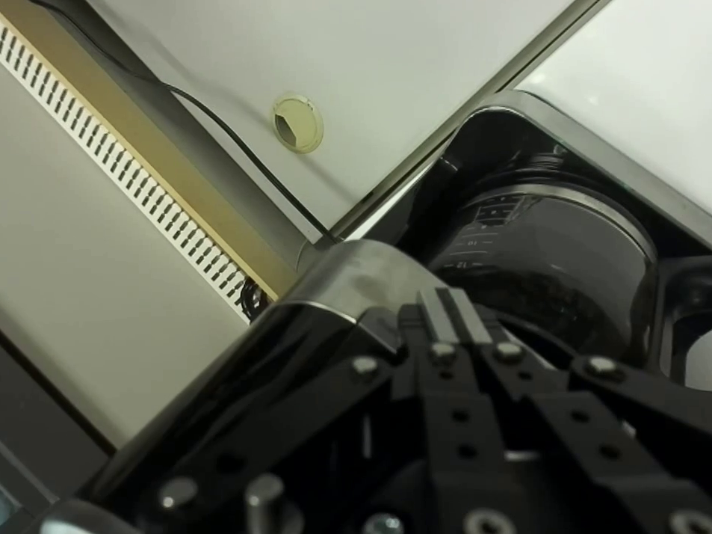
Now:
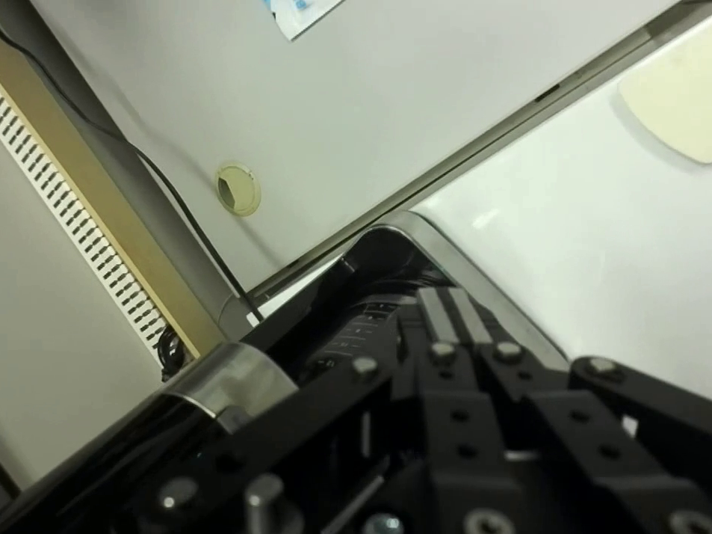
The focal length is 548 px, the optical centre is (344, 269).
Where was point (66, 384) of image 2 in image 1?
[154, 351]
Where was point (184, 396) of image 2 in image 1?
[308, 301]
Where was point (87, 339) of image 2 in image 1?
[168, 304]
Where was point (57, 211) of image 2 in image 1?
[115, 175]
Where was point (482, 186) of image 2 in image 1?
[604, 38]
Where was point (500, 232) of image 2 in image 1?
[634, 92]
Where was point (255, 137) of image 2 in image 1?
[309, 61]
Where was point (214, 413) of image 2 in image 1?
[352, 317]
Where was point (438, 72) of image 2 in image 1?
out of view
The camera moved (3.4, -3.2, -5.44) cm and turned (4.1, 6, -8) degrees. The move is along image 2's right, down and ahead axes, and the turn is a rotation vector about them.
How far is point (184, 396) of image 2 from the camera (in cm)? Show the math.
Same point in image 1: (308, 301)
Lens distortion: small
Corrected for the turn = (308, 301) rotated by (-4.1, -6, 8) degrees = (243, 332)
Disparity in y = 332 − 396 = -64 px
Pixels from centre = 332 − 269 = 63 px
Depth = (focal length × move down − pixels from centre × move ahead) ÷ disparity = (548 × (-3.2) − 63 × (-5.44)) ÷ (-64) = (-1753.6 − (-342.72)) ÷ (-64) = -1410.88 ÷ (-64) = 22.0 cm
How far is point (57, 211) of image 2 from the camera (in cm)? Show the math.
Same point in image 1: (115, 175)
Lens distortion: small
Corrected for the turn = (115, 175) rotated by (-4.1, -6, 8) degrees = (61, 175)
Disparity in y = 175 − 211 = -36 px
Pixels from centre = 175 − 269 = -94 px
Depth = (focal length × move down − pixels from centre × move ahead) ÷ disparity = (548 × (-3.2) − (-94) × (-5.44)) ÷ (-36) = (-1753.6 − 511.36) ÷ (-36) = -2264.96 ÷ (-36) = 62.9 cm
